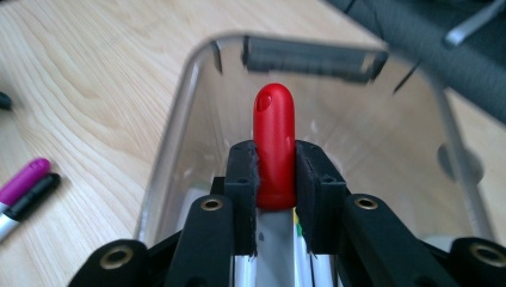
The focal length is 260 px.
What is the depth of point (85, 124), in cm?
28.0
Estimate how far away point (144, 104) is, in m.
0.295
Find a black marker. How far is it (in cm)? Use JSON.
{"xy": [23, 207], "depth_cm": 22.5}
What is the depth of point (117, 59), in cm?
32.3
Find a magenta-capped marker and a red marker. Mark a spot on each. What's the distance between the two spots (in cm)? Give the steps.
Magenta-capped marker: at (22, 182), depth ≈ 23.3 cm
Red marker: at (272, 110), depth ≈ 11.9 cm
Offset in the image plane ≈ 22.4 cm
Depth offset = 23.3 - 11.9 = 11.4 cm
Distance = sqrt(offset in the image plane^2 + depth offset^2) = sqrt(22.4^2 + 11.4^2) = 25.1 cm
